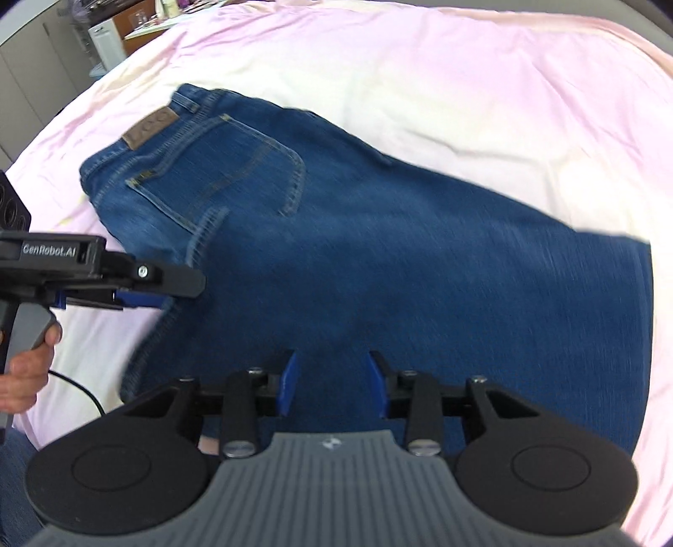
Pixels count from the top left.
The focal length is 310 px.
What's farther from the viewpoint: pixel 410,63 or pixel 242,179?
A. pixel 242,179
B. pixel 410,63

B

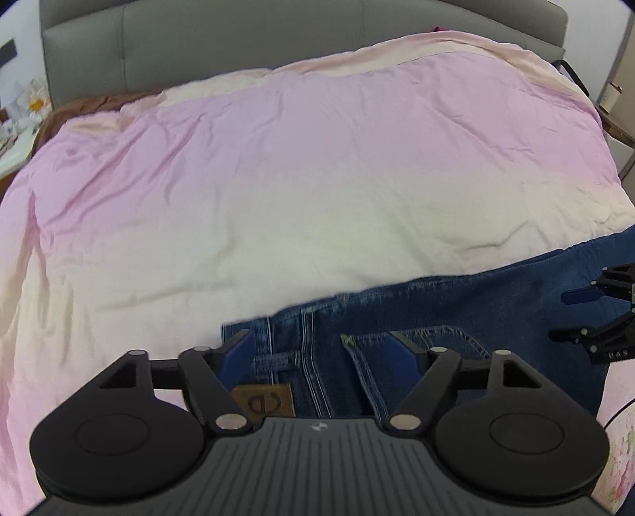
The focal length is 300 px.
What's farther from the viewpoint: pixel 177,368 or pixel 303,382?
A. pixel 177,368
B. pixel 303,382

B

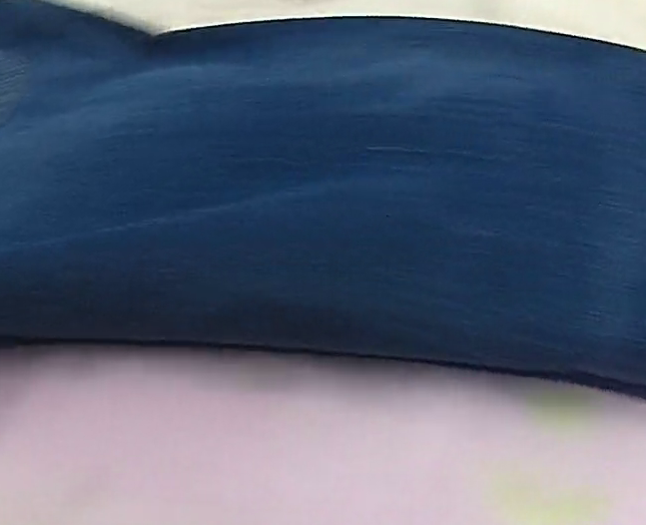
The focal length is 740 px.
What's farther from the viewpoint: pixel 32,54 or pixel 169,262?
A. pixel 32,54
B. pixel 169,262

A

